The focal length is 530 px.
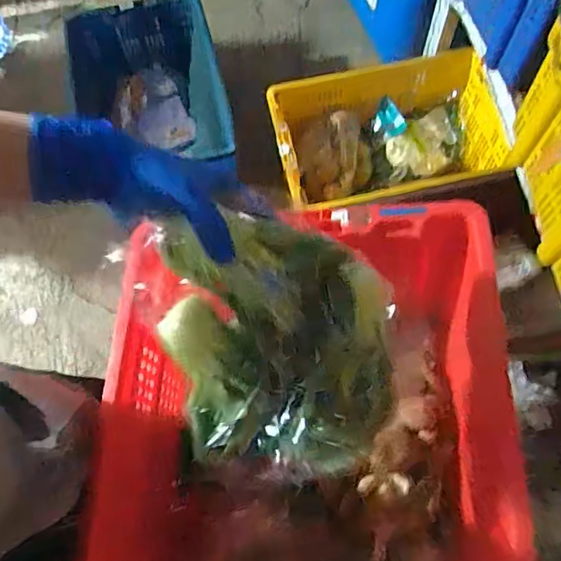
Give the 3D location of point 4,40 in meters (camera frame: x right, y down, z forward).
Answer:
(-1.069, -0.930, 2.041)

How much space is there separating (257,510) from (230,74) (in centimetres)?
191.3

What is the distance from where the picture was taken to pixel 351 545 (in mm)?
631

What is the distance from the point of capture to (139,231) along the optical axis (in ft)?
1.571

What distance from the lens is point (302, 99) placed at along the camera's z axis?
1.541m

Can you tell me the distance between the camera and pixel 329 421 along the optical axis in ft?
1.442

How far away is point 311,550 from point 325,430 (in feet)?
0.939

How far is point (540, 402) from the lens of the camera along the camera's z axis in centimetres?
105.5

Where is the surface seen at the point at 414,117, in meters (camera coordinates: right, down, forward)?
(0.437, -0.530, 1.716)

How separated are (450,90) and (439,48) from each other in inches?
5.07

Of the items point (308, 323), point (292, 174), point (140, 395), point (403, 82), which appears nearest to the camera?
point (308, 323)

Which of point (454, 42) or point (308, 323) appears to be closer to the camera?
point (308, 323)

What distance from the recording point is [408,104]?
1.663 meters

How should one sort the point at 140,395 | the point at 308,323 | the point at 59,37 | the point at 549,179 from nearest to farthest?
the point at 308,323 < the point at 140,395 < the point at 549,179 < the point at 59,37

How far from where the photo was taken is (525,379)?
3.550ft

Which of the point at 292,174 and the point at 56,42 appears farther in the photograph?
the point at 56,42

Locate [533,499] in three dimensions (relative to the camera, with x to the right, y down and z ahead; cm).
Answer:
(50.4, 43.6, 104.9)

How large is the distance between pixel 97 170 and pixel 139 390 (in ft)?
0.886

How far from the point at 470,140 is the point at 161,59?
3.327ft

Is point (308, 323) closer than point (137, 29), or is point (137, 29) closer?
point (308, 323)

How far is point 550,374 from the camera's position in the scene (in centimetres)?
112.9

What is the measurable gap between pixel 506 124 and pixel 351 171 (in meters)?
0.450

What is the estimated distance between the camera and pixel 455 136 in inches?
64.94
